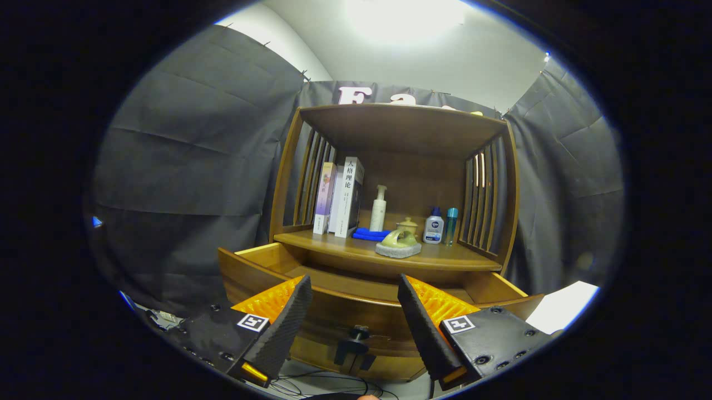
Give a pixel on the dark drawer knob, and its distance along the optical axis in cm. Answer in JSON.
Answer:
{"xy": [359, 333], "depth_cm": 17.3}

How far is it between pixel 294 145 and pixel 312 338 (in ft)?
1.530

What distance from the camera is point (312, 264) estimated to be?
0.509m

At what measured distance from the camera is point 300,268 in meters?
0.464

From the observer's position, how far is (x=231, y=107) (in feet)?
2.106

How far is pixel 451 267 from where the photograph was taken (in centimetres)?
32.3

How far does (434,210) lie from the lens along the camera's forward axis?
1.941 feet

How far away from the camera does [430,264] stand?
33.4 centimetres

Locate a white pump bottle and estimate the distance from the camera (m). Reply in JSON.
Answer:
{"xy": [379, 209], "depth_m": 0.609}

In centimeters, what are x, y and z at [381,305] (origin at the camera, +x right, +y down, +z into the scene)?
(2.2, 12.2, 16.9)

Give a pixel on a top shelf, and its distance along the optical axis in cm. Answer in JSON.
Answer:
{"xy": [400, 125], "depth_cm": 45.4}

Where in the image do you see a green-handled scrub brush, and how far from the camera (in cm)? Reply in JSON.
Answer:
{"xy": [397, 243], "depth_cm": 37.5}

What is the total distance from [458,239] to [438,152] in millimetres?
388

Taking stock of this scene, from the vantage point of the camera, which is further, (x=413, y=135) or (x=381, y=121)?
(x=413, y=135)

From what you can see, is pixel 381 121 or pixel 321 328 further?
pixel 381 121

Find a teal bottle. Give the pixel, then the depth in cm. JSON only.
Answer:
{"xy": [450, 225], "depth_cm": 57.0}

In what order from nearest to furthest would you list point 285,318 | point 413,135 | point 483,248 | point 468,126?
point 285,318
point 468,126
point 483,248
point 413,135

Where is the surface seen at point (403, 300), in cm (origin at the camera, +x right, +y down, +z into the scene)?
(3.3, 8.5, 12.5)

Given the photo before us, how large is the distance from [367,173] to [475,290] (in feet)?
2.012

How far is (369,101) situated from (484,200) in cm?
134.4

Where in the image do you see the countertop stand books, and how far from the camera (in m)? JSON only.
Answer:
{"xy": [345, 196], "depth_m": 0.539}

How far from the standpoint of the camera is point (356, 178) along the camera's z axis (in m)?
0.566

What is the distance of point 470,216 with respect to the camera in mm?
544
